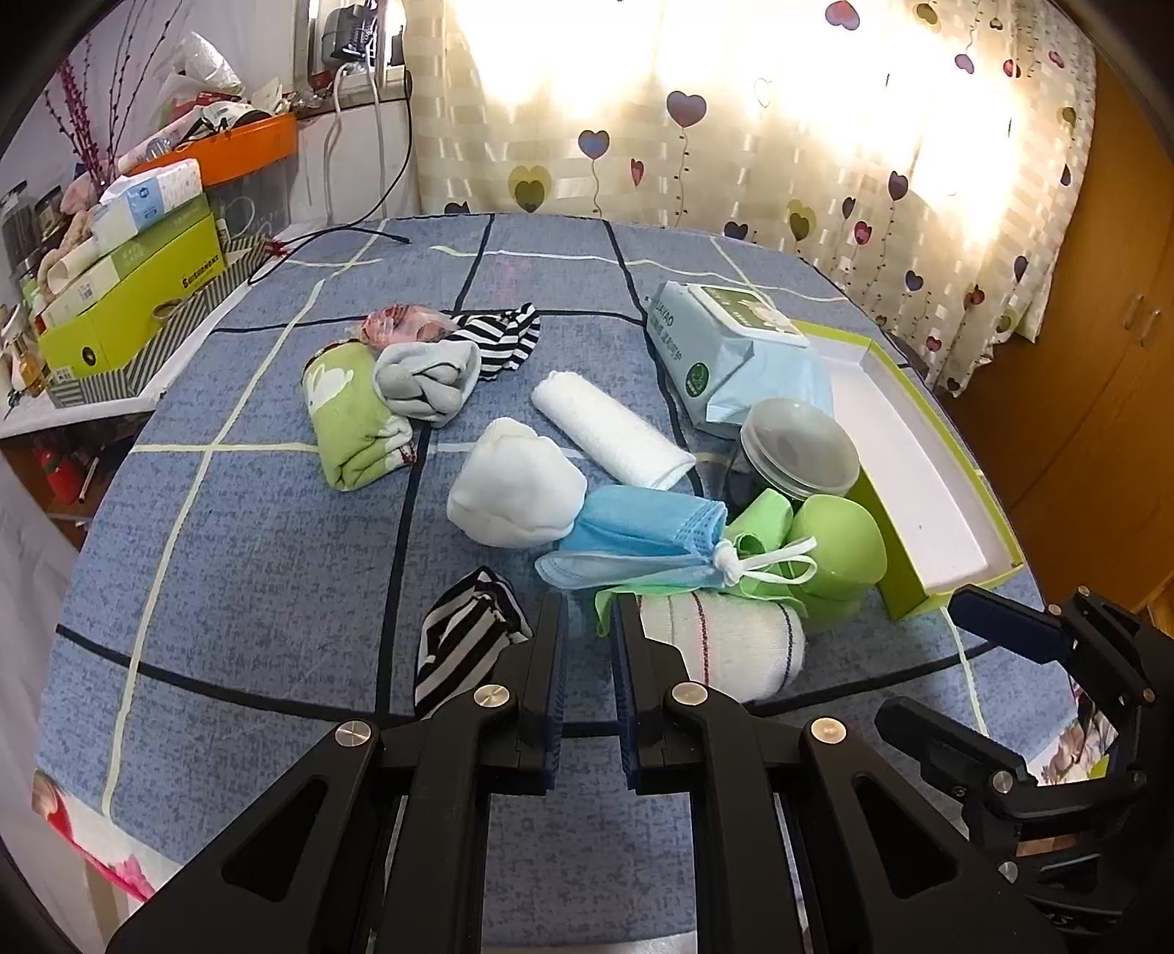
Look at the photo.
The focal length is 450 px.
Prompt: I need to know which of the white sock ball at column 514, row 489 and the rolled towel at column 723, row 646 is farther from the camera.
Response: white sock ball

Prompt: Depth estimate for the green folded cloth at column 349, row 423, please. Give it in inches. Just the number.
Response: 8.9

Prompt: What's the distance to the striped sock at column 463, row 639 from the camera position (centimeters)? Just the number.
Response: 16.1

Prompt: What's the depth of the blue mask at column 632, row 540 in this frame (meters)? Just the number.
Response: 0.172

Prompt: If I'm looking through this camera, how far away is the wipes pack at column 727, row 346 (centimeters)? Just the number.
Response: 26.6

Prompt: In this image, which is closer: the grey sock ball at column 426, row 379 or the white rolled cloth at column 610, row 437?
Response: grey sock ball

